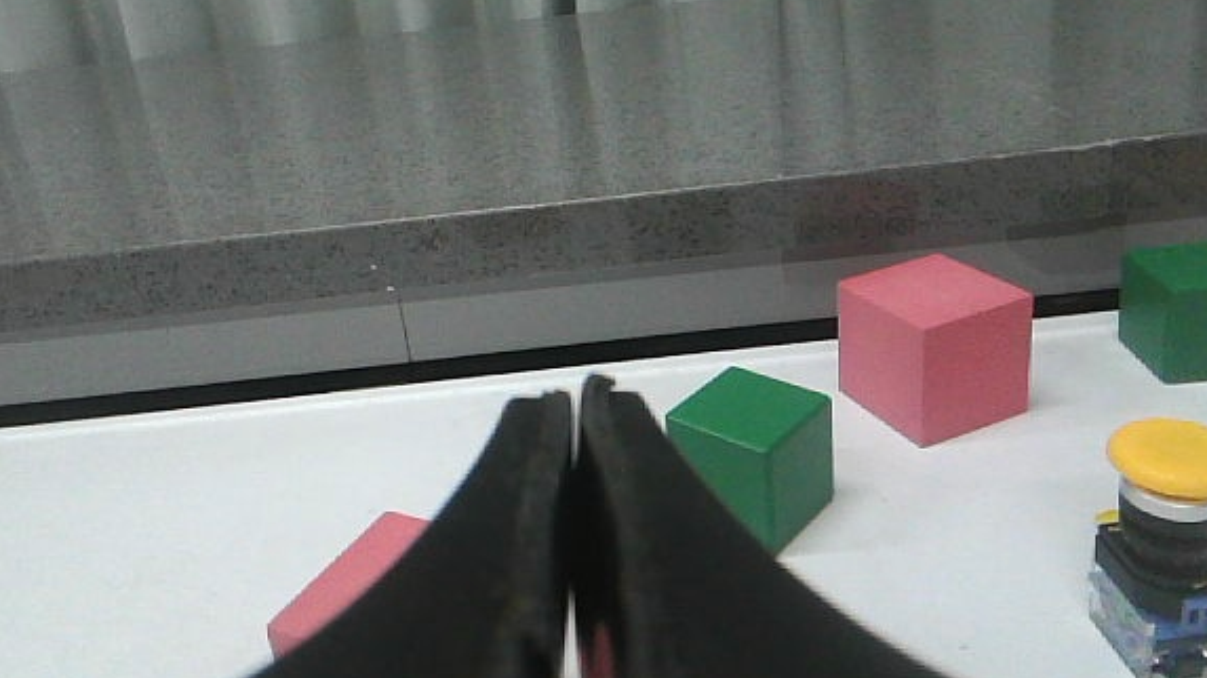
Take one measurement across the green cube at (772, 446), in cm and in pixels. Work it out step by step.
Physical span ≈ 6.8 cm
Endpoints: (711, 381), (827, 503)
Apparent span = √((827 - 711)² + (503 - 381)²) = 168 px
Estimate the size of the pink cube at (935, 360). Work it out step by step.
Physical span ≈ 9.2 cm
Endpoints: (935, 255), (935, 443)
Apparent span = 443 - 255 = 188 px
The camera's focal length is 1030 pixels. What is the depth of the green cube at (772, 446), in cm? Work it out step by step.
Distance = focal length × physical span / apparent span = 1030 × 6.8 / 168 = 41.7 cm
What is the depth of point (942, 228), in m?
0.538
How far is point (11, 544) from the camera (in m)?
0.471
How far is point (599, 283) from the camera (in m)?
0.560
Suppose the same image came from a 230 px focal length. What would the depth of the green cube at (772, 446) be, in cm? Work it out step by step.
Distance = focal length × physical span / apparent span = 230 × 6.8 / 168 = 9.3 cm
